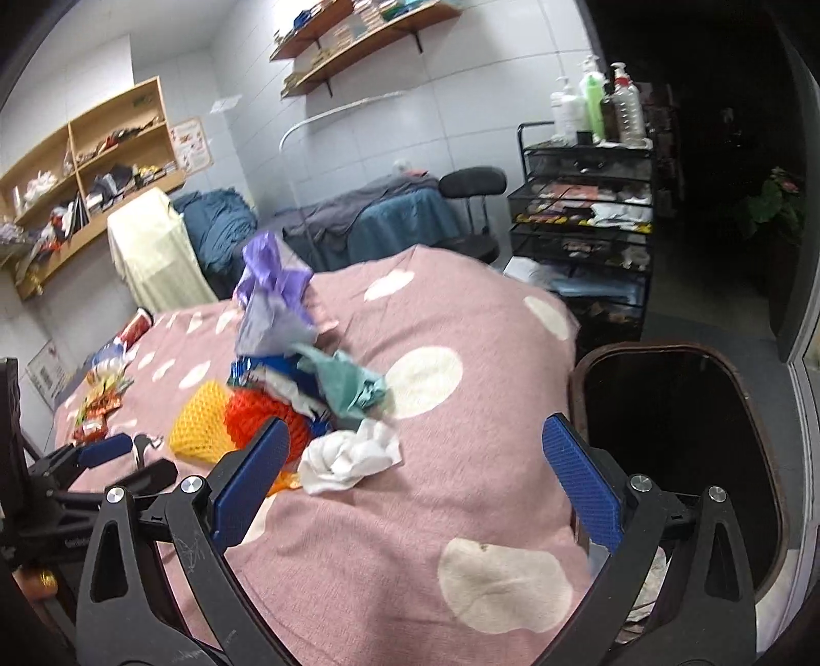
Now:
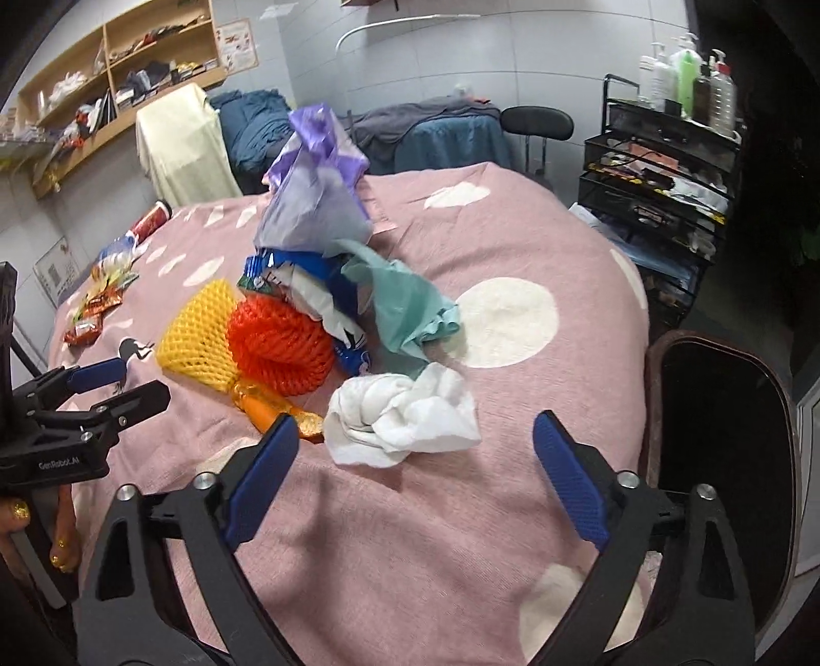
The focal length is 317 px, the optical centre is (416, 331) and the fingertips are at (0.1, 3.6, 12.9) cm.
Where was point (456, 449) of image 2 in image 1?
[382, 470]
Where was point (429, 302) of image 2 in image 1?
[359, 378]
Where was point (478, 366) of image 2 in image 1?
[404, 416]
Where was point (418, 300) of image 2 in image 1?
[351, 378]
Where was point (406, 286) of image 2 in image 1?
[341, 370]
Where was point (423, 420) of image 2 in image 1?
[360, 455]
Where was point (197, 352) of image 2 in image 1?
[202, 439]
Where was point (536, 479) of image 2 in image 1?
[444, 484]
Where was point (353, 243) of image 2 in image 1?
[302, 345]
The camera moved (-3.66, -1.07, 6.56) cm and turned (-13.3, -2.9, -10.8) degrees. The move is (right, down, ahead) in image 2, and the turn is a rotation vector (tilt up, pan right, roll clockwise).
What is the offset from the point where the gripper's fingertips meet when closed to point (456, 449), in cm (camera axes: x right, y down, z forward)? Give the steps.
Same point in image 1: (382, 470)
Lens distortion: too large to triangulate
Depth by eye ≈ 12.1 cm
Right of the camera ≈ 1.7 cm
Down from the camera ≈ 4.8 cm
From the fingertips = (right, down, depth) − fingertips = (1.7, 4.8, 12.1) − (0.1, 3.6, 12.9) = (1.6, 1.2, -0.8) cm
Between the fingers? yes
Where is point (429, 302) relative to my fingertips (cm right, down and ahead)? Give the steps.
Same point in image 1: (359, 378)
Lens distortion: small
With the camera's turn undone = (359, 378) rotated by (13.3, 2.9, 10.8) degrees = (375, 294)
Shift in x = 375 − 429 = -54 px
Pixels from centre = 375 − 416 = -41 px
Depth = (focal length × move right − pixels from centre × move ahead) / shift = (317 × (-3.66) − (-41) × 6.56) / (-54) = (-1160.22 − (-268.96)) / (-54) = -891.26 / (-54) = 16.5 cm
Right of the camera = (x − centre x) × depth / focal length = (429 − 416) × 16.5 / 317 = 0.7 cm
Down from the camera = (y − centre y) × depth / focal length = (302 − 331) × 16.5 / 317 = -1.5 cm
From the fingertips = (right, down, depth) − fingertips = (0.7, -1.5, 16.5) − (0.1, 3.6, 12.9) = (0.6, -5.1, 3.6) cm
Between the fingers? no
